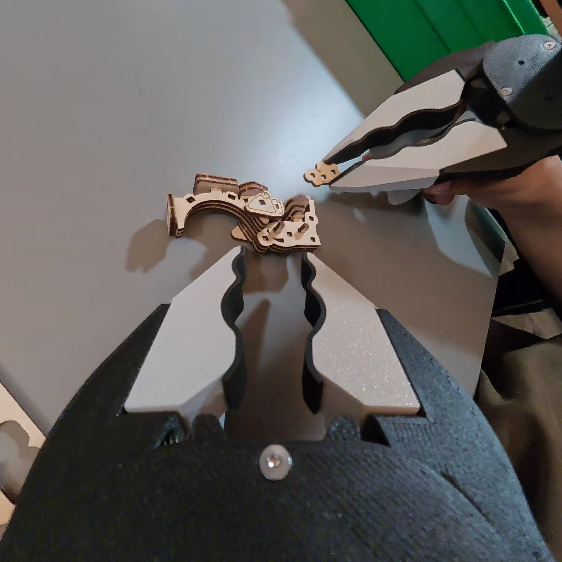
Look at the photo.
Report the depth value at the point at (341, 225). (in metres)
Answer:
approximately 0.208 metres
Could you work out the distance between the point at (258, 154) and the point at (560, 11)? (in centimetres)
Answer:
approximately 161.6 centimetres
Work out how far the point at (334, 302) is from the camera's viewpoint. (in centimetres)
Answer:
approximately 9.7 centimetres
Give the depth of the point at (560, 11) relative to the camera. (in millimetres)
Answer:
approximately 996 millimetres
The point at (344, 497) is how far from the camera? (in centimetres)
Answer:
approximately 4.6 centimetres
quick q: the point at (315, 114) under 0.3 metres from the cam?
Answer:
yes
